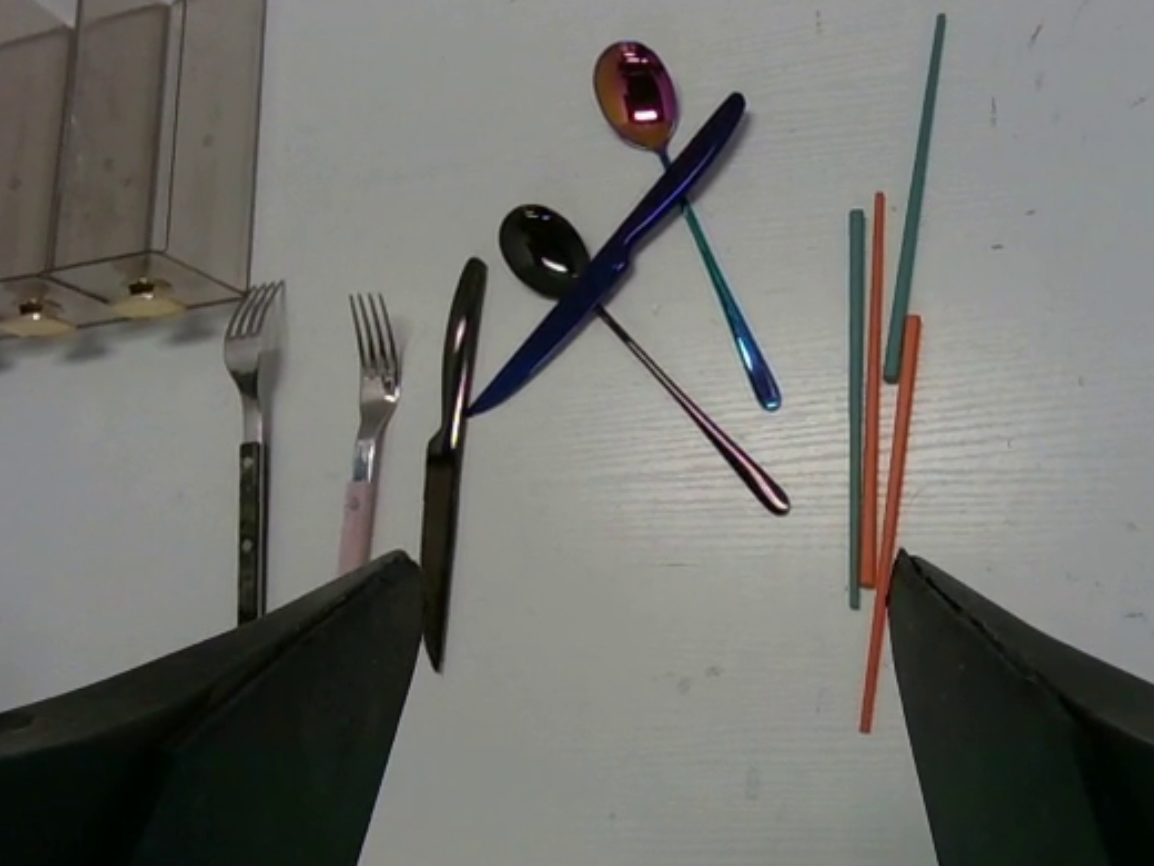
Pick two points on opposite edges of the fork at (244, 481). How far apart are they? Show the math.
Real size ≈ 18.6 cm
Edge pixels: (237, 609), (255, 287)
Size in pixels = √((255 − 237)² + (609 − 287)²) = 323 px
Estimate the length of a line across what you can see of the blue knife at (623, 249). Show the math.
Real size ≈ 19.9 cm
Edge pixels: (493, 407), (744, 103)
Size in pixels = √((744 − 493)² + (407 − 103)²) = 394 px
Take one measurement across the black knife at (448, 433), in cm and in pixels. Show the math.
Real size ≈ 20.2 cm
Edge pixels: (425, 643), (468, 261)
Size in pixels = √((468 − 425)² + (643 − 261)²) = 384 px
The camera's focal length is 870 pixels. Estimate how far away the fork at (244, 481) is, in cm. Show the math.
Distance = focal length × real size ÷ size in pixels = 870 × 18.6 ÷ 323 = 50.1 cm
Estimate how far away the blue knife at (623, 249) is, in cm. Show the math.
Distance = focal length × real size ÷ size in pixels = 870 × 19.9 ÷ 394 = 43.9 cm
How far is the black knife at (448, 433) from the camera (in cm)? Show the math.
Distance = focal length × real size ÷ size in pixels = 870 × 20.2 ÷ 384 = 45.8 cm
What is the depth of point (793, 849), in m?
0.377
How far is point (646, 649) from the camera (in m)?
0.409
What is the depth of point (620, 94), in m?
0.441
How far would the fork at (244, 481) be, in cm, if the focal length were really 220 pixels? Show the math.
Distance = focal length × real size ÷ size in pixels = 220 × 18.6 ÷ 323 = 12.7 cm
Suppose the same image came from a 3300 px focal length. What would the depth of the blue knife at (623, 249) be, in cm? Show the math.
Distance = focal length × real size ÷ size in pixels = 3300 × 19.9 ÷ 394 = 166.7 cm
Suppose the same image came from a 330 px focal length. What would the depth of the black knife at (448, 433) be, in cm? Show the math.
Distance = focal length × real size ÷ size in pixels = 330 × 20.2 ÷ 384 = 17.4 cm
